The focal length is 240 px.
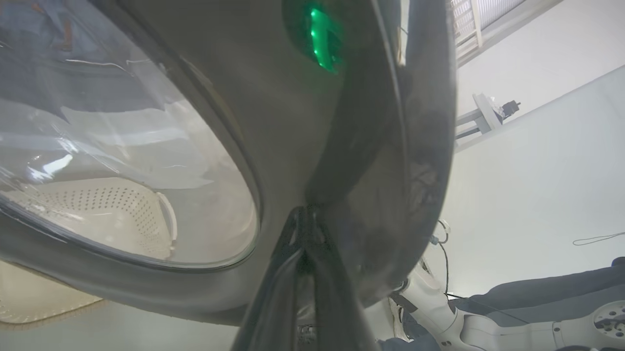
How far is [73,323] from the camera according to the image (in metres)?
0.395

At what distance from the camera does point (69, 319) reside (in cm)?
39.6

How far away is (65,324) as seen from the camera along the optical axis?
0.388 meters

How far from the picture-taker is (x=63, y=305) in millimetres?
407

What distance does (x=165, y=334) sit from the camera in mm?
468
